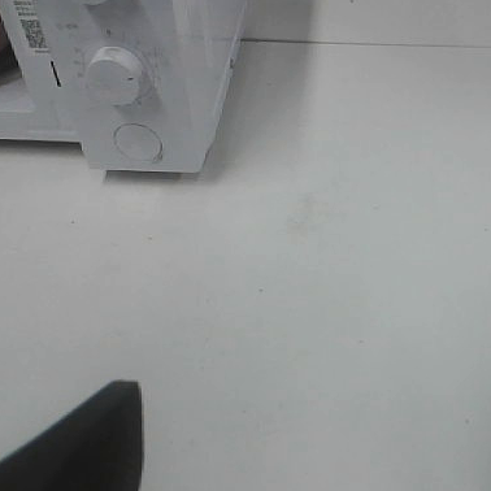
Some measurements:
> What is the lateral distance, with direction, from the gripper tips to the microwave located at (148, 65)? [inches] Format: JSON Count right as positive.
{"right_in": -4.7}
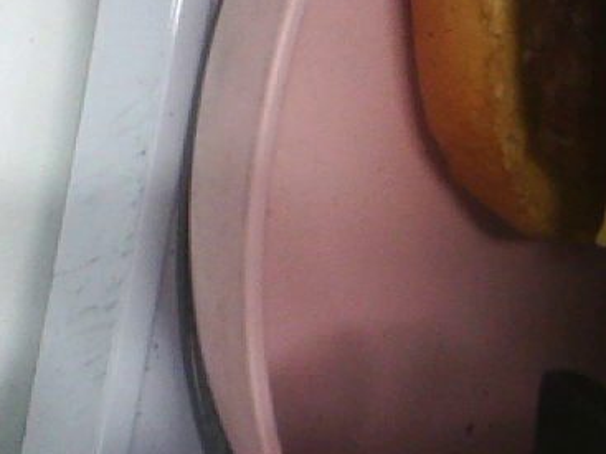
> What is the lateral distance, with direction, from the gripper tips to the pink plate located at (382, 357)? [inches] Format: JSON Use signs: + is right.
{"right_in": 1.3}
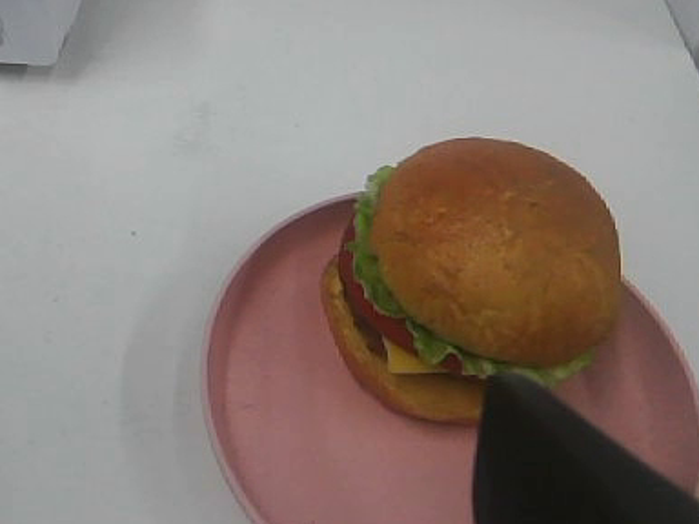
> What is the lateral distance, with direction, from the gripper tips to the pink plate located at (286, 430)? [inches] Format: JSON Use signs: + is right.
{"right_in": 1.1}
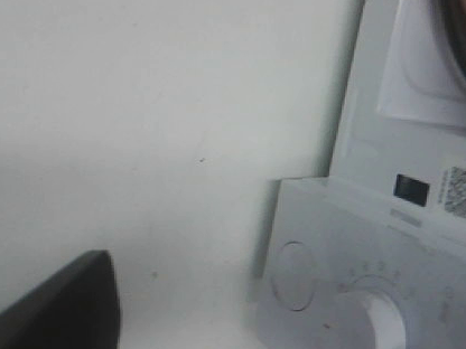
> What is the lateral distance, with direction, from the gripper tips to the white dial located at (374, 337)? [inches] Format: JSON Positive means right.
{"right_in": 1.4}
